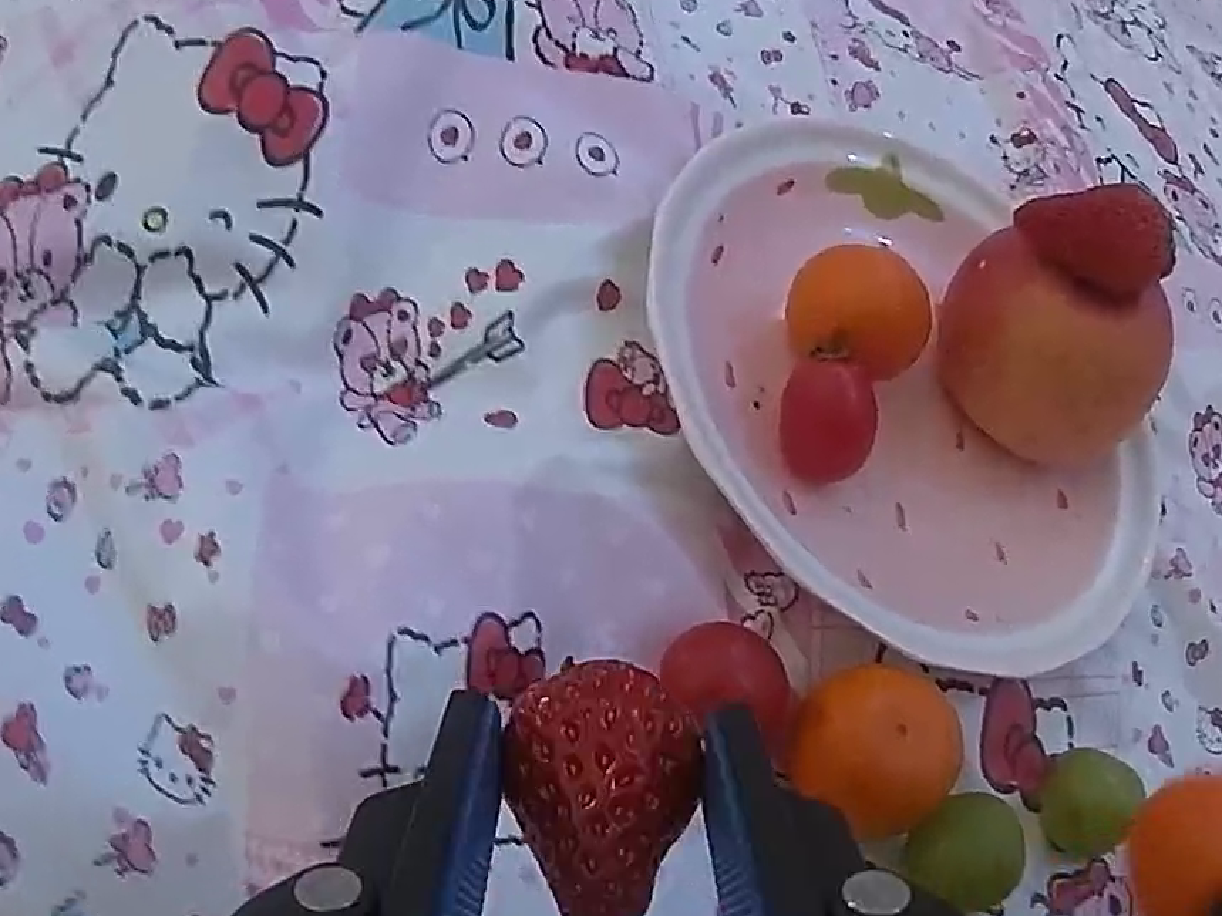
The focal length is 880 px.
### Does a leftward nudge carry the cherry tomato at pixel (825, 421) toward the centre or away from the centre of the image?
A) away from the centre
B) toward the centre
B

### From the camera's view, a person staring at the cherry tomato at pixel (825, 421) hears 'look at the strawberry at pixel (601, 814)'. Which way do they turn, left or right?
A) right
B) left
B

